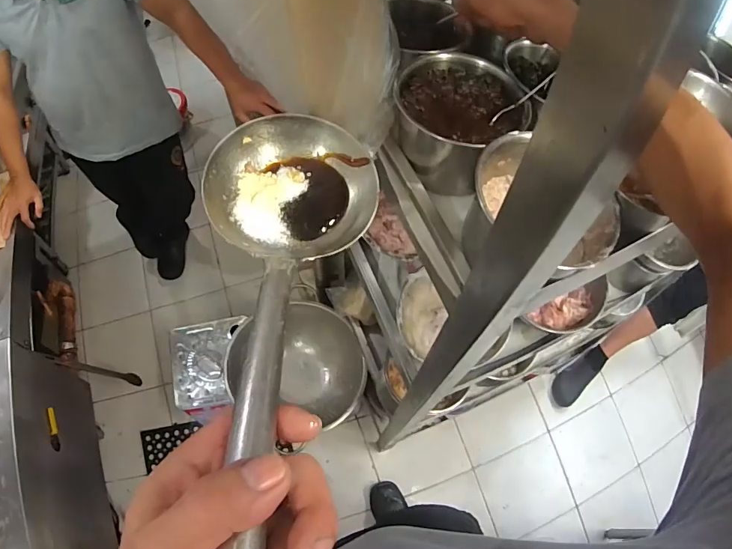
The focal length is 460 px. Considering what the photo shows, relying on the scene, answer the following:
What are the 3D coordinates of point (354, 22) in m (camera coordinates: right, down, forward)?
(-0.004, -0.181, 0.297)

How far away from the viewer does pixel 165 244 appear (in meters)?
1.491

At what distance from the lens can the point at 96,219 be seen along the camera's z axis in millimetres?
1689

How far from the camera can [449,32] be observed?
45.7cm

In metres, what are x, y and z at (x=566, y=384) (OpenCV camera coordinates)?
(0.727, 0.395, 1.509)

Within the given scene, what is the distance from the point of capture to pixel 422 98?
395 mm

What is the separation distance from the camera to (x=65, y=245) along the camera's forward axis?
162.8 centimetres

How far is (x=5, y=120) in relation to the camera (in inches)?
29.47

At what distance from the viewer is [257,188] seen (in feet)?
1.172

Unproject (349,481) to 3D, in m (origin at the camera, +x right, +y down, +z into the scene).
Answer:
(-0.036, 0.646, 1.340)

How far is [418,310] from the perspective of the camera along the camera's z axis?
2.183 ft

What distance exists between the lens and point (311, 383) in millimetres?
1168
